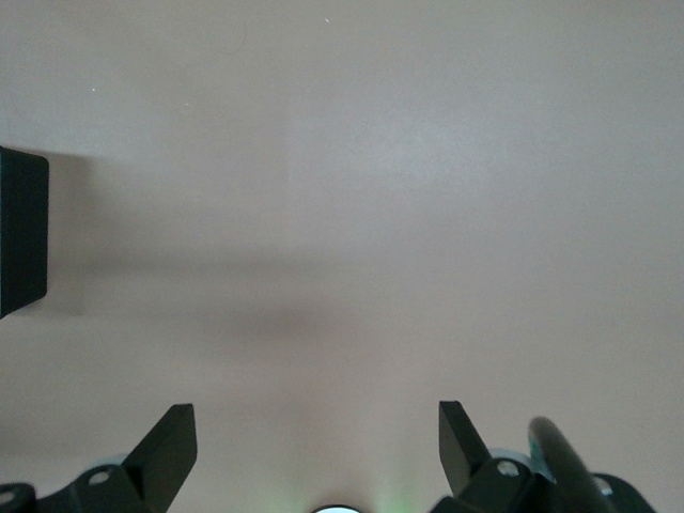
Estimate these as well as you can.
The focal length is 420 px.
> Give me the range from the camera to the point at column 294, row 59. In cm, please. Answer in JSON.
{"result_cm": 60.3}
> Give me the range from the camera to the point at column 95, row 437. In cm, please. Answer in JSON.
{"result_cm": 70.0}
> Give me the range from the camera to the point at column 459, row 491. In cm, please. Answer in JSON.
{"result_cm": 8.9}
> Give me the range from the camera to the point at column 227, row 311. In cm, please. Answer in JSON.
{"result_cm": 66.4}
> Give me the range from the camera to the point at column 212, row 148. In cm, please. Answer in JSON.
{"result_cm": 62.4}
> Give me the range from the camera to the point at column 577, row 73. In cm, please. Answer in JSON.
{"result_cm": 60.2}
